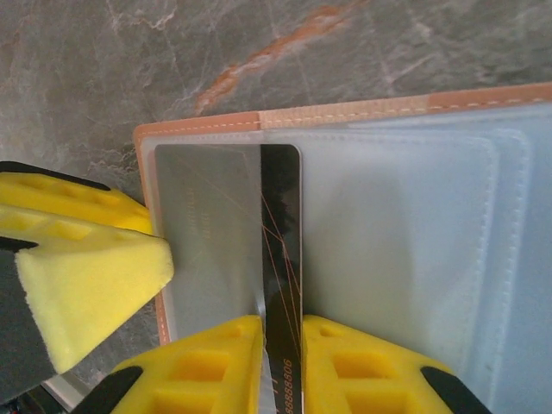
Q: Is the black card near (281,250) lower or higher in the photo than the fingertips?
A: higher
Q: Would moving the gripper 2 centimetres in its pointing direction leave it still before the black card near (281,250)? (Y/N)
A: N
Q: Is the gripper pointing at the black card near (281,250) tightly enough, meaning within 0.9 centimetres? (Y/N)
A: N
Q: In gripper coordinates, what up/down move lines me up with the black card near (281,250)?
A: up 2.1 centimetres
